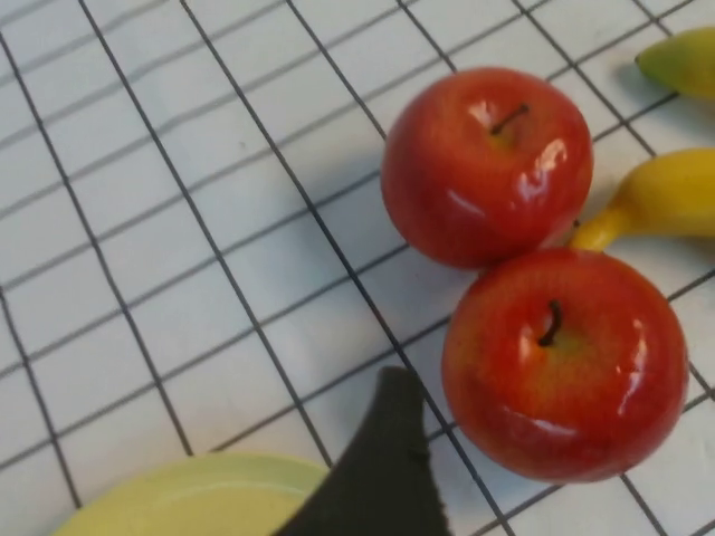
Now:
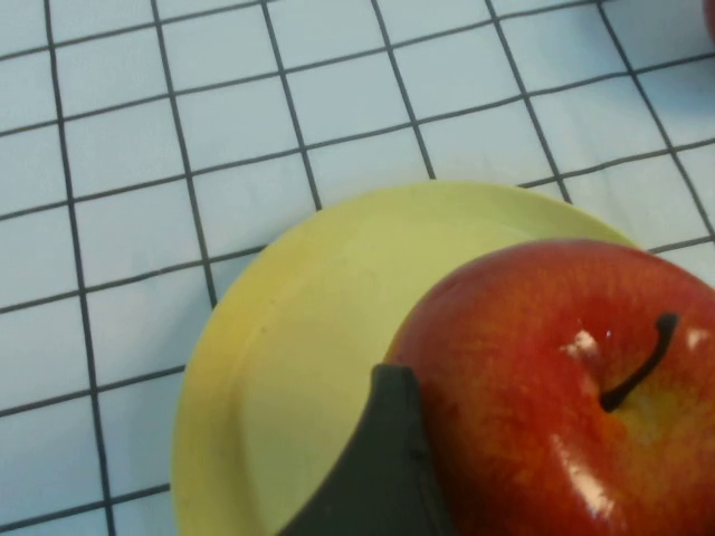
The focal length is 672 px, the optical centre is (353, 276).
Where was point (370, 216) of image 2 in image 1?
[122, 509]
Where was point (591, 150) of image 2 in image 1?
[325, 367]
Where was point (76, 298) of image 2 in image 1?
out of view
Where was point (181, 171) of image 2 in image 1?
out of view
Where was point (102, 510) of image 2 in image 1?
out of view
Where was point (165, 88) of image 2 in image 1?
out of view
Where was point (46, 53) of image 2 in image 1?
out of view
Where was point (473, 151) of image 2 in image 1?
[218, 396]
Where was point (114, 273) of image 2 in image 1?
out of view
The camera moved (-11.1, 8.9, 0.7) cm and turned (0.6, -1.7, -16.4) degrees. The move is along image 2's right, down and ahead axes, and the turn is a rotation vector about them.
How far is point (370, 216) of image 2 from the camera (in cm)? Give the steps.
In image 1: (122, 509)
Lens distortion: small
Without the rotation = (122, 509) rotated by (-0.6, 1.7, 16.4) degrees = (86, 443)
Parallax in x = 86 - 370 = -284 px
Pixels from centre = 86 - 353 = -267 px
Depth = (focal length × move right - pixels from centre × move ahead) / parallax = (672 × (-11.1) - (-267) × 0.7) / (-284) = (-7459.2 - (-186.9)) / (-284) = -7272.3 / (-284) = 25.6 cm
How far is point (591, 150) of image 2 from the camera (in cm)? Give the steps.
In image 1: (325, 367)
Lens distortion: small
Without the rotation = (325, 367) rotated by (-0.6, 1.7, 16.4) degrees = (319, 365)
Parallax in x = 319 - 591 = -272 px
Pixels from centre = 319 - 353 = -34 px
Depth = (focal length × move right - pixels from centre × move ahead) / parallax = (672 × (-11.1) - (-34) × 0.7) / (-272) = (-7459.2 - (-23.8)) / (-272) = -7435.4 / (-272) = 27.3 cm
